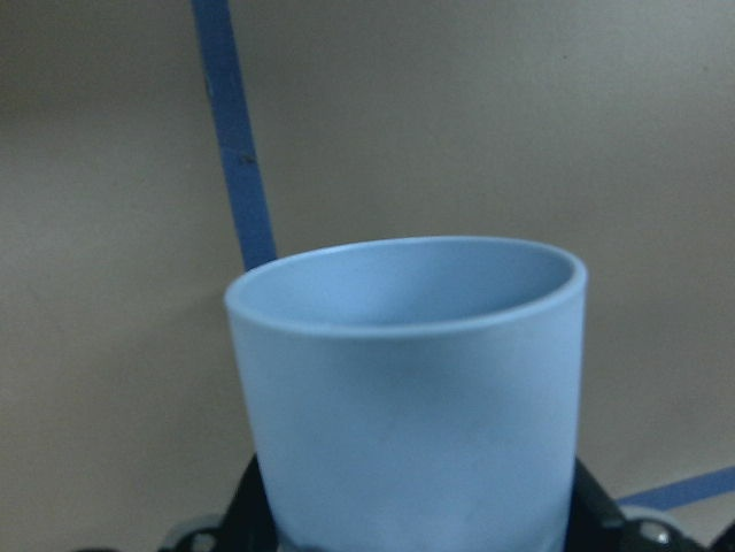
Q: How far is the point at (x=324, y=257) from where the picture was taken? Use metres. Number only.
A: 0.161
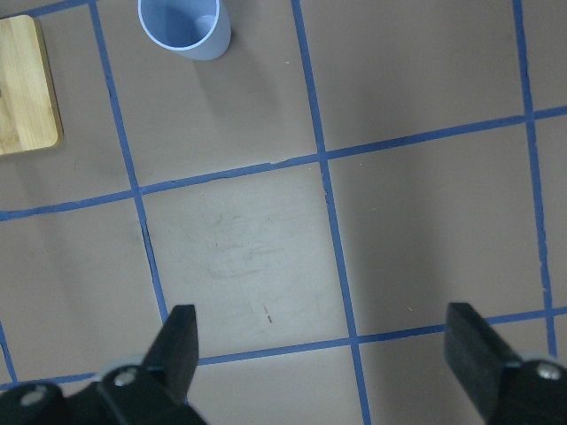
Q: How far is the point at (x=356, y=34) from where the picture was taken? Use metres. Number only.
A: 0.473
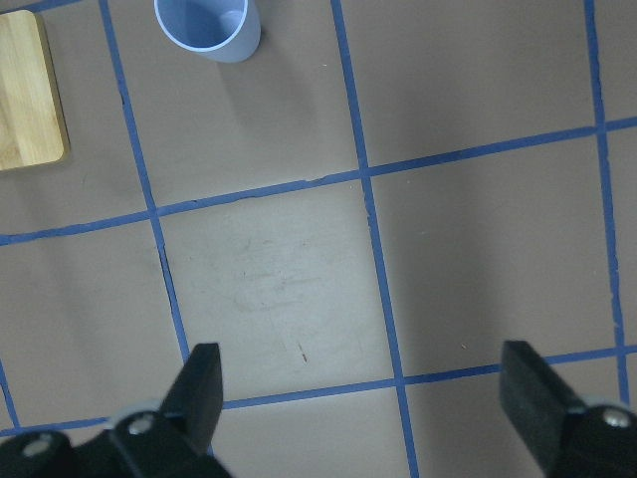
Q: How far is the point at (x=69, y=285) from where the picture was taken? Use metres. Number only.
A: 0.541
